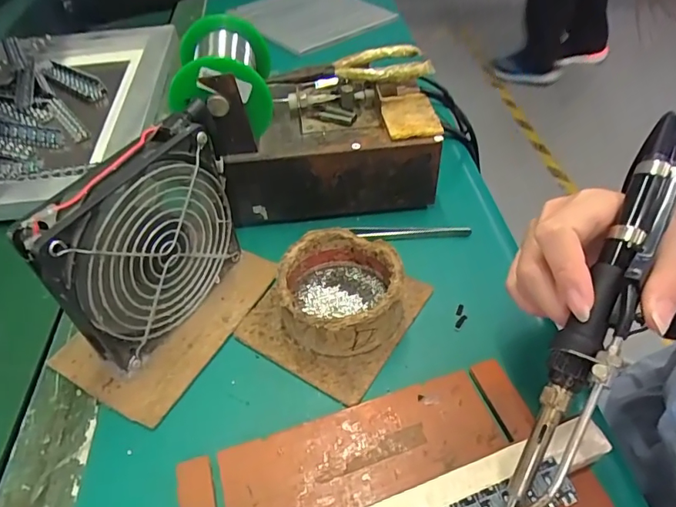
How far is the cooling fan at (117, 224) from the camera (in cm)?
30.0
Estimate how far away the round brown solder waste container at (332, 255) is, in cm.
32.3
